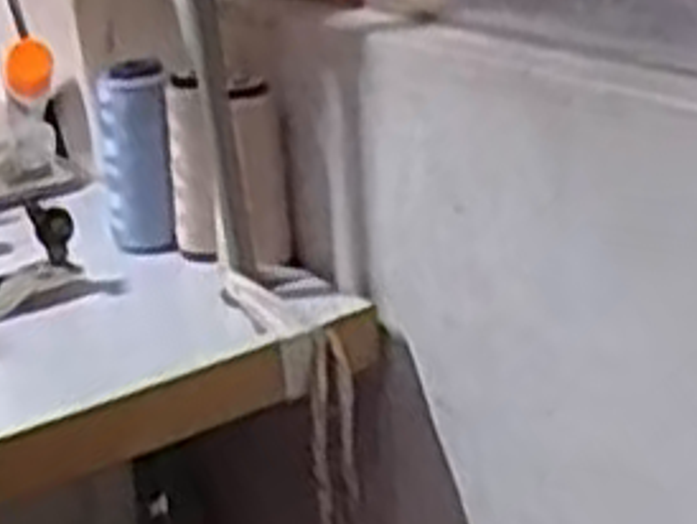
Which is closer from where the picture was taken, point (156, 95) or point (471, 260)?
point (471, 260)

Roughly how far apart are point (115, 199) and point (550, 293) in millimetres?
340

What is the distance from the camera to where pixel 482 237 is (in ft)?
2.727

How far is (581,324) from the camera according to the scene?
30.66 inches

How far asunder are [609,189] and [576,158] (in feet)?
0.091

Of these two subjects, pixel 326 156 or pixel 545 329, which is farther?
pixel 326 156

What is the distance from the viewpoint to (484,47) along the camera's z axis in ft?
2.711

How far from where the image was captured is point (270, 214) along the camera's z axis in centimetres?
96.3

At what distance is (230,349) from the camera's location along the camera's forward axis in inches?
34.14

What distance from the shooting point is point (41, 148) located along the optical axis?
1153 millimetres

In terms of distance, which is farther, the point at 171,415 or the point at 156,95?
the point at 156,95

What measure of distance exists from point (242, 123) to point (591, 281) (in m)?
0.252

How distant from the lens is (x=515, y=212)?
80.4 centimetres

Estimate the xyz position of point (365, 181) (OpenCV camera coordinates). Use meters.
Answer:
(0.009, -0.046, 0.921)

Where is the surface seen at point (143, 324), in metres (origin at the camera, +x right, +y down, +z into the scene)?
(-0.120, 0.036, 0.919)

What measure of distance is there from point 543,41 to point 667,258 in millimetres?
138

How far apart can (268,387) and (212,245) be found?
0.153 m

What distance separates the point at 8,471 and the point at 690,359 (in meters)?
0.336

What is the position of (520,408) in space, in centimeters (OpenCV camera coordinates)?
(8.9, 7.6, 83.2)

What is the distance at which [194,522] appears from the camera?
108.6cm

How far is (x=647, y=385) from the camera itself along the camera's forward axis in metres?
0.756
